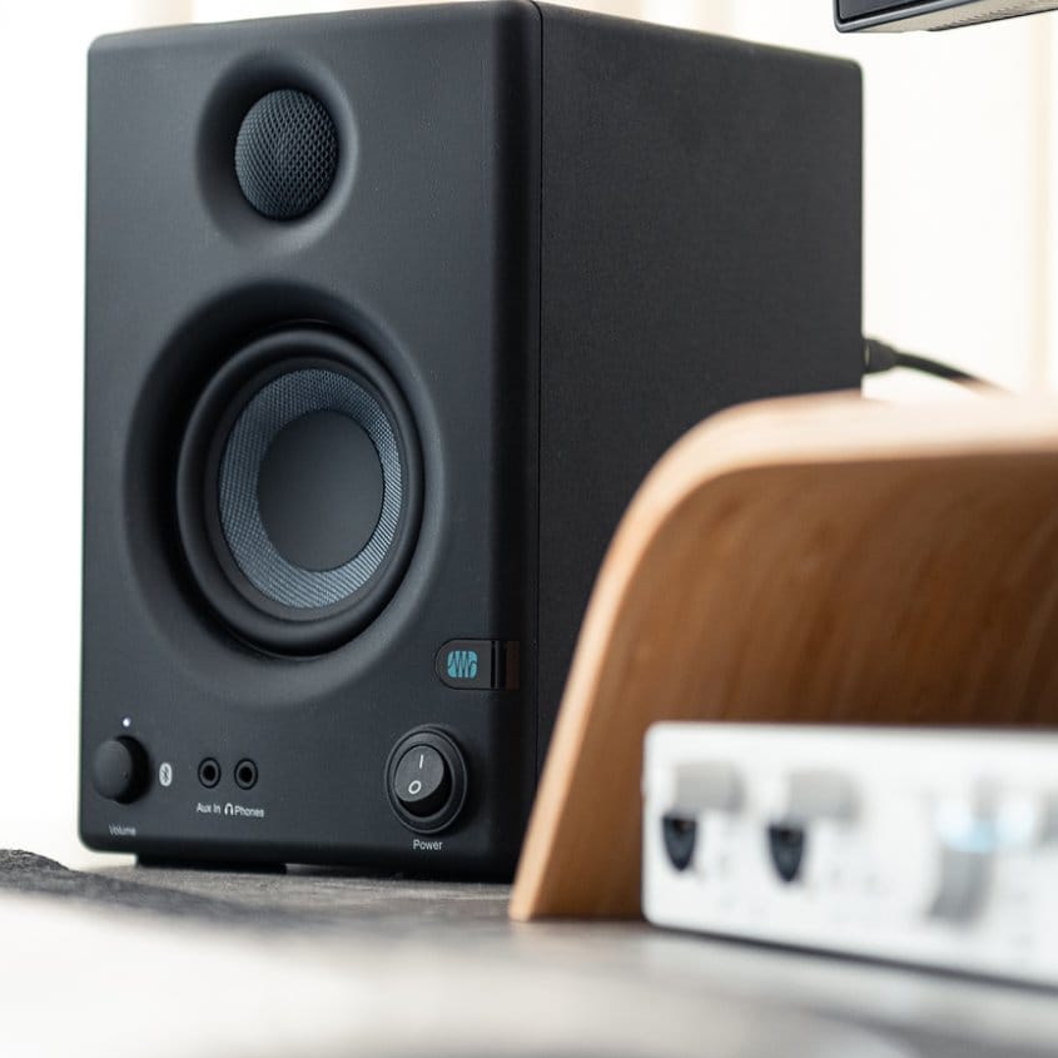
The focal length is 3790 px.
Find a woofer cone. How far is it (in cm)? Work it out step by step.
Position in the image: (297, 490)
Endpoints: (289, 652), (307, 329)
Size in pixels = sqrt((307 - 289)^2 + (652 - 329)^2) = 324 px
Actual size ≈ 8.5 cm
Depth = focal length * actual size / size in pixels = 3790 * 8.5 / 324 = 99.4 cm
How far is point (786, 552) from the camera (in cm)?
81.6
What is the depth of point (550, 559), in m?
0.958
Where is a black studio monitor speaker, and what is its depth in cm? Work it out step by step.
Position in the image: (410, 395)
Endpoints: (139, 853), (627, 26)
Size in pixels = sqrt((627 - 139)^2 + (853 - 26)^2) = 960 px
Actual size ≈ 25.0 cm
Depth = focal length * actual size / size in pixels = 3790 * 25.0 / 960 = 98.7 cm
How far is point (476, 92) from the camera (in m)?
0.967
